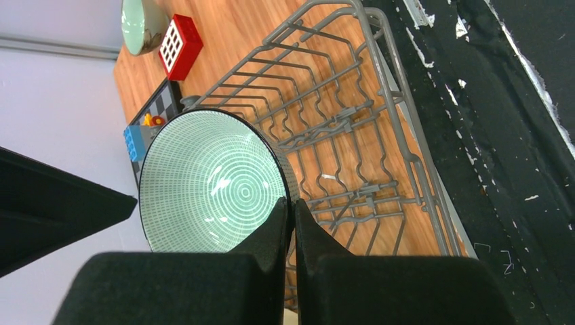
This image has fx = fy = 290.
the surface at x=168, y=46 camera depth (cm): 52
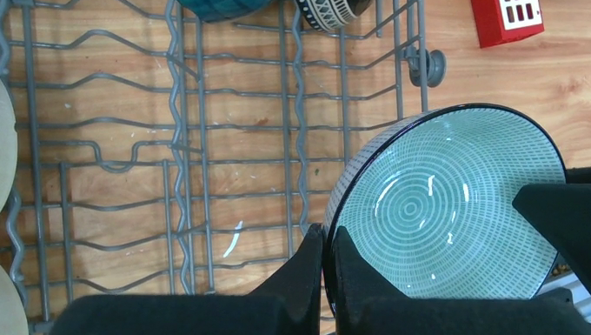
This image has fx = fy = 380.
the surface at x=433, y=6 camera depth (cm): 39
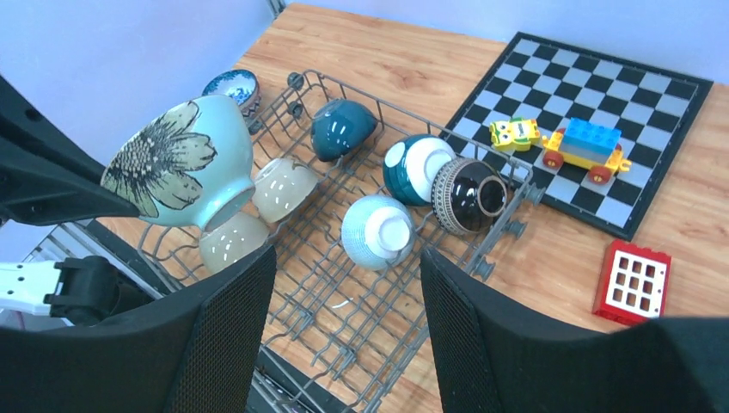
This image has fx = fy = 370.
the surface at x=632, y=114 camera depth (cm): 57
